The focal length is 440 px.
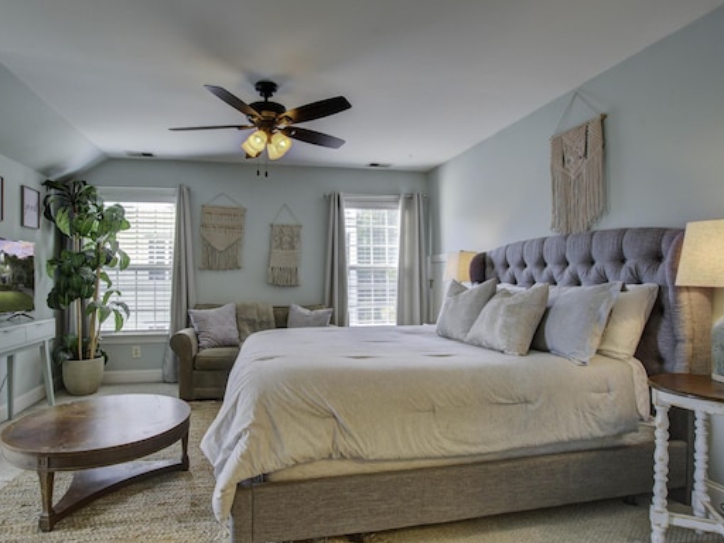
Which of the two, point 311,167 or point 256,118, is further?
point 311,167

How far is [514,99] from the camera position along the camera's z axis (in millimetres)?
3387

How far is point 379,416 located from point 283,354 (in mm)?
627

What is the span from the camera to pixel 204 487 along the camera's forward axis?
2.38 meters

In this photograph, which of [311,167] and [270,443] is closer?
[270,443]

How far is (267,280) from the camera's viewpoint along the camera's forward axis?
514 centimetres

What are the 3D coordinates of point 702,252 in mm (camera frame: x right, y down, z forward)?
(1487, -83, 2075)

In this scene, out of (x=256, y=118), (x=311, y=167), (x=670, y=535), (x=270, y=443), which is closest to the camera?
(x=270, y=443)

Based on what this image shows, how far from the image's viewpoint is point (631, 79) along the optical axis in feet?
9.16

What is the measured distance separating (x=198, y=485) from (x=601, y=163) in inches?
123

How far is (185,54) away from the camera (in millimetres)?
2561

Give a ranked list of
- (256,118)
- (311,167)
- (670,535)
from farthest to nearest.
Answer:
(311,167) > (256,118) > (670,535)

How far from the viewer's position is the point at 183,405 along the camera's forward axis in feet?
8.46

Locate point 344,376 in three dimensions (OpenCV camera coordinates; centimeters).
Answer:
(-8, 46, 192)

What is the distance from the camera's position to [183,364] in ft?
13.2

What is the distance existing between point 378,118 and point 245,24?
1.60 metres

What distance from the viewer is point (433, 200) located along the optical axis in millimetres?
5486

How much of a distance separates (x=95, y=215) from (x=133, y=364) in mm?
1692

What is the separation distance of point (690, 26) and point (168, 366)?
5.01 meters

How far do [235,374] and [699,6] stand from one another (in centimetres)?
290

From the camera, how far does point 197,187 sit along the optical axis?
16.3ft

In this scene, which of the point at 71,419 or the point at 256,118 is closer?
the point at 71,419

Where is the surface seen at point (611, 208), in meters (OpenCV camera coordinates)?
(1.56, -0.39, 2.93)
